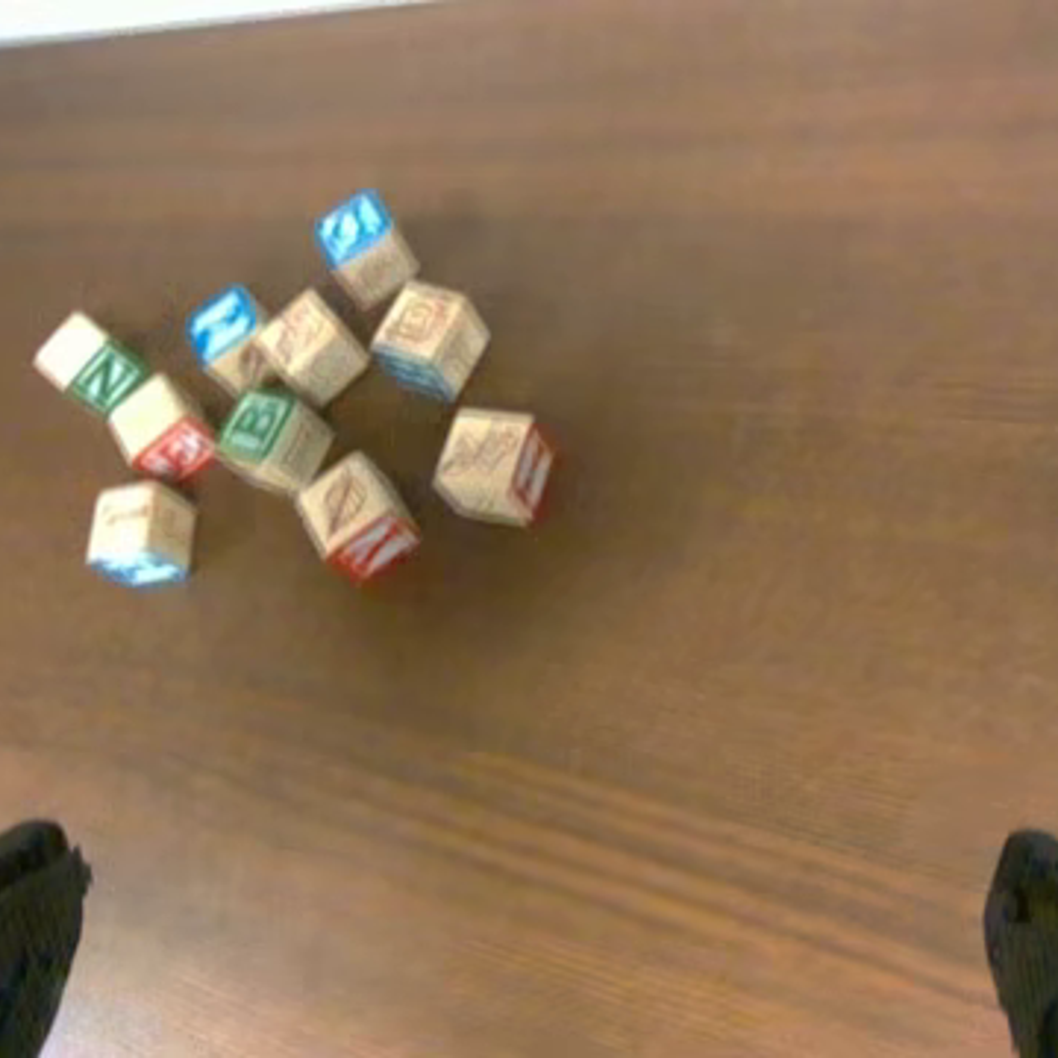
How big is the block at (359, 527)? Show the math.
Physical size: about 4.3 cm
Edges: (326, 473), (385, 568)
Size in pixels = sqrt((385 - 326)^2 + (568 - 473)^2) = 112 px
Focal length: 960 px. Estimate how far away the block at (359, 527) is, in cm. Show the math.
Distance = focal length * physical size / size in pixels = 960 * 4.3 / 112 = 36.9 cm
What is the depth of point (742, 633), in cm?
32.3
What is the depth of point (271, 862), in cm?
34.3
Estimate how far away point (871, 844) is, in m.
0.285
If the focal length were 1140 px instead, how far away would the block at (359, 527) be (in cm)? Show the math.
Distance = focal length * physical size / size in pixels = 1140 * 4.3 / 112 = 43.8 cm
